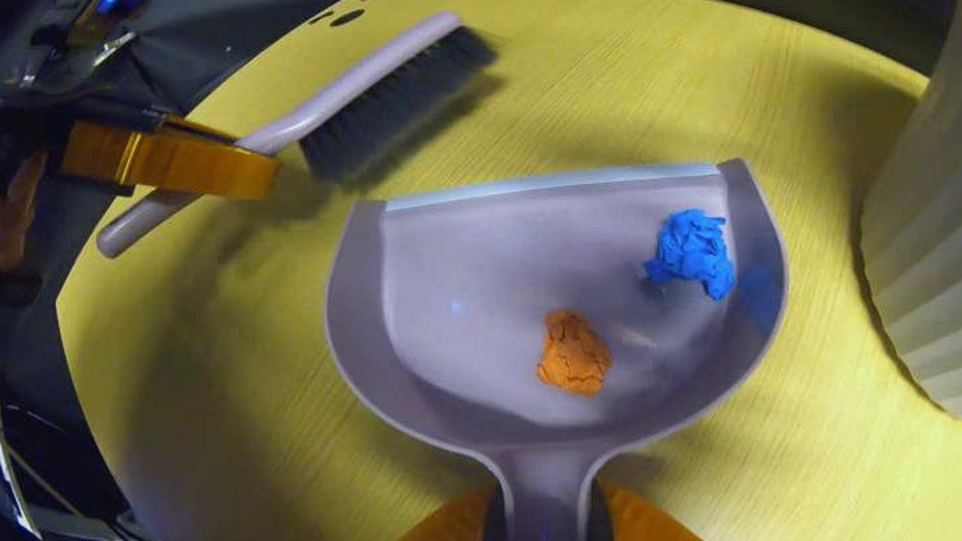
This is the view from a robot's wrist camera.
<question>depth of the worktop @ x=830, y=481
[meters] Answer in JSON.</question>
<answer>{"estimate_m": 0.14}</answer>
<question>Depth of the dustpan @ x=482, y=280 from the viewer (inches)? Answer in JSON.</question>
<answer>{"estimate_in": 7}</answer>
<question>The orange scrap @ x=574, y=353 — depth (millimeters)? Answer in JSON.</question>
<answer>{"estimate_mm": 171}</answer>
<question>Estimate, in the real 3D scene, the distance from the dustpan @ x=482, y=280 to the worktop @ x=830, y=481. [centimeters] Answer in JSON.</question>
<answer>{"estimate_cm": 19}</answer>
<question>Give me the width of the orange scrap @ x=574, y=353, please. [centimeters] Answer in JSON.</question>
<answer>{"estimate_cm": 3}</answer>
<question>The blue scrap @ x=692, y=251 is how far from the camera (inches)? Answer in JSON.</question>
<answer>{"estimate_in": 7}</answer>
